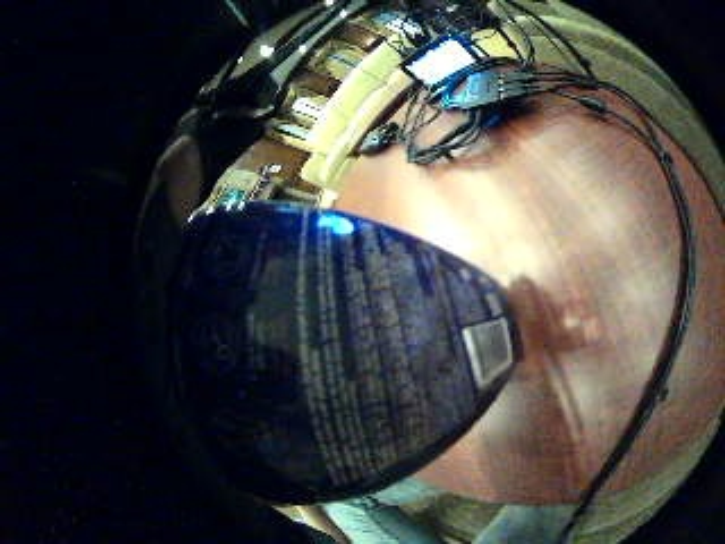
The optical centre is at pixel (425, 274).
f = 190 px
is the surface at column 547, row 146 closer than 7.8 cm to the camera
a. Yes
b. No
b. No

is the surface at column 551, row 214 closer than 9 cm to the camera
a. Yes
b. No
b. No

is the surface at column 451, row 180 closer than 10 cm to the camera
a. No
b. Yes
a. No

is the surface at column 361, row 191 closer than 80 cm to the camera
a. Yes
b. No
a. Yes

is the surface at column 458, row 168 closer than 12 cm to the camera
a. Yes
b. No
b. No

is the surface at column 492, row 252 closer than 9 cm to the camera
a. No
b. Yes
a. No

